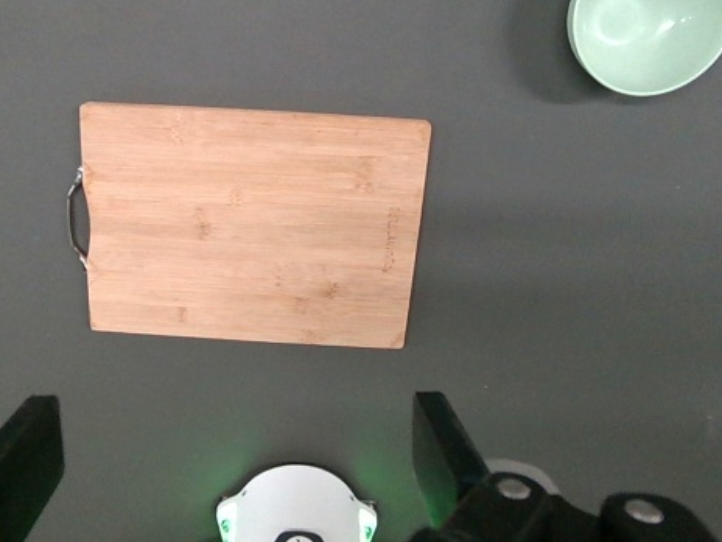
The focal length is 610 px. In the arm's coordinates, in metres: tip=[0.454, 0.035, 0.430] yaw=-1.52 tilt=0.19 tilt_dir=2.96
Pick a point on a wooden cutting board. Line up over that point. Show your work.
Wooden cutting board: pixel (246, 225)
Going straight down, the gripper lands at: (284, 150)
Gap right in the image ~ -0.039 m
Gap up in the image ~ -0.073 m
Image right, in the arm's axes = (cos(yaw), sin(yaw)) = (cos(-1.52), sin(-1.52)) = (0.051, -0.999)
Image up, in the arm's axes = (-sin(yaw), cos(yaw)) = (0.999, 0.051)
Move = gap right * image right + gap up * image up = -0.039 * (0.051, -0.999) + (-0.073) * (0.999, 0.051) = (-0.075, 0.035) m
Goal = tip + move = (0.454, 0.035) + (-0.075, 0.035) = (0.379, 0.070) m
Length of the move = sqrt((-0.075)**2 + 0.035**2) = 0.083 m
Lined up before the move (within 0.02 m)? 0.083 >= 0.02, so no
